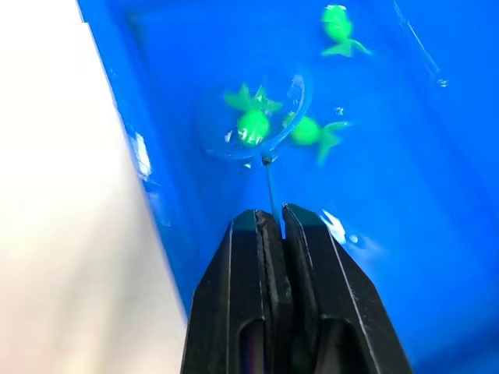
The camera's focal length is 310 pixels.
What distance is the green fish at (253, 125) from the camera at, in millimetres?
Approx. 170 millimetres
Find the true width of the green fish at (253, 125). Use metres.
Approx. 0.020 metres
